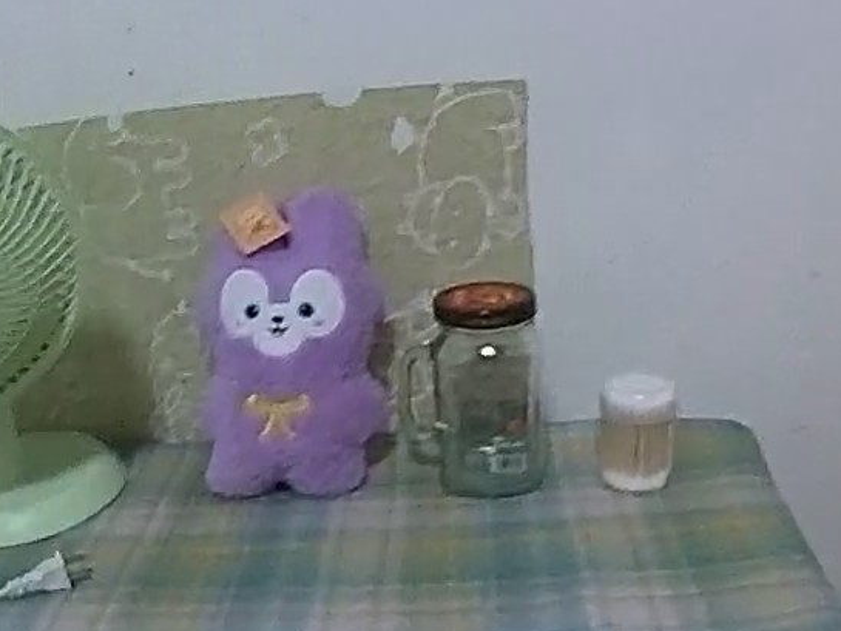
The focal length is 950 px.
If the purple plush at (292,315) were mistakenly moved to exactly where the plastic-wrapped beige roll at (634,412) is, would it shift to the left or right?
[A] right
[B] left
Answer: A
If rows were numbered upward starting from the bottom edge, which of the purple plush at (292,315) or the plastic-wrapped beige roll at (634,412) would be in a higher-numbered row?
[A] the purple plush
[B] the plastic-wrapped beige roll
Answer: A
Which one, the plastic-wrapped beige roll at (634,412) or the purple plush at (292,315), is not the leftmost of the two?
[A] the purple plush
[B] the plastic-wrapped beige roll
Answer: B
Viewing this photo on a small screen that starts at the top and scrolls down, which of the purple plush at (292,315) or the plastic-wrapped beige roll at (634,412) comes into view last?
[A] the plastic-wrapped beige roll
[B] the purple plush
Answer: A
